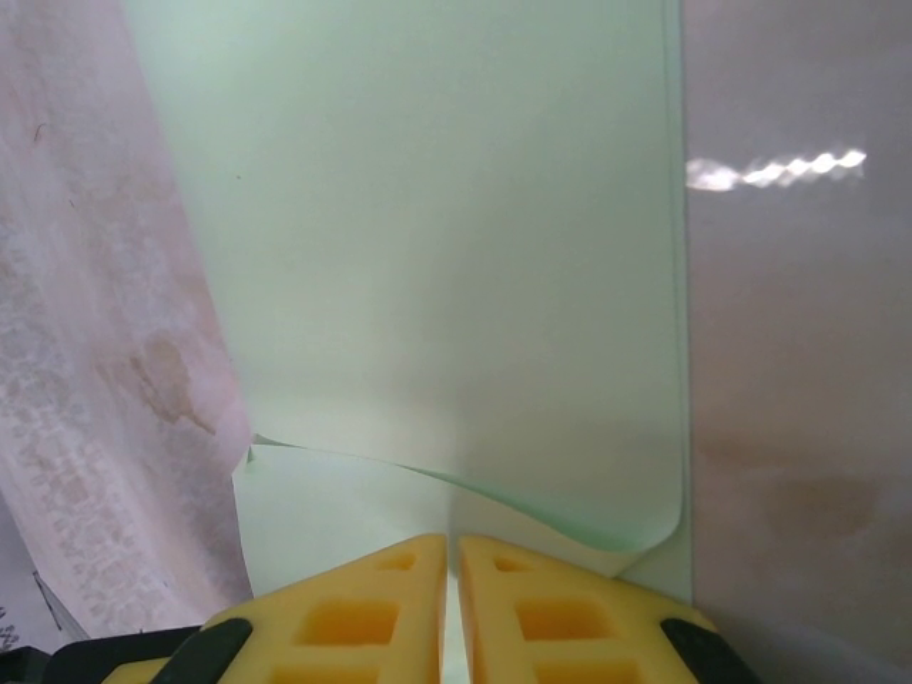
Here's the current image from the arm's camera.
Aim at the paper @ (x=432, y=188) image vertical direction: up
sideways alignment to the faint brown stain @ (x=824, y=506) (millimeters; use signs: + is right): 35
wrist frame vert delta from the gripper axis to the faint brown stain @ (x=824, y=506) (millimeters; count up as positive): 35
